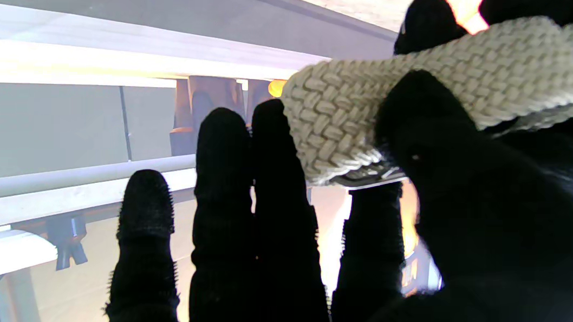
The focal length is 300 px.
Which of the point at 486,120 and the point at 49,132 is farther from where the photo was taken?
the point at 49,132

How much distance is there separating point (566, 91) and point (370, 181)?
6.8cm

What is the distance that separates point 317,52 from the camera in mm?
553

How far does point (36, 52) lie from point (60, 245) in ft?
0.645

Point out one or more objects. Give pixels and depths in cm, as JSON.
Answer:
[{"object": "beige belt", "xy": [500, 70], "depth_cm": 10.1}]

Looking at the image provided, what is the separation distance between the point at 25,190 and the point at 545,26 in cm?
39.3

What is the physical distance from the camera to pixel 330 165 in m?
0.092

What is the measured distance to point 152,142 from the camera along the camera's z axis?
1.179ft

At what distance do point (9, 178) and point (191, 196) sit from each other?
0.622 ft

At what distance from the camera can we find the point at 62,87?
294mm

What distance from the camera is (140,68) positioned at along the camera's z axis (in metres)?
0.343

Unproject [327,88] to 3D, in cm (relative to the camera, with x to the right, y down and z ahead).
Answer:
(1.3, -2.3, 9.5)

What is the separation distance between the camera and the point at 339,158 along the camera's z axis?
91 millimetres

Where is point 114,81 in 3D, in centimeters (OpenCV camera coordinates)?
(-19.3, -8.8, 32.6)

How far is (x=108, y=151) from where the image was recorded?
1.073 feet

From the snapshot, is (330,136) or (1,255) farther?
(1,255)

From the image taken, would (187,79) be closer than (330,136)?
No

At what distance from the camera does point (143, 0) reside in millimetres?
341
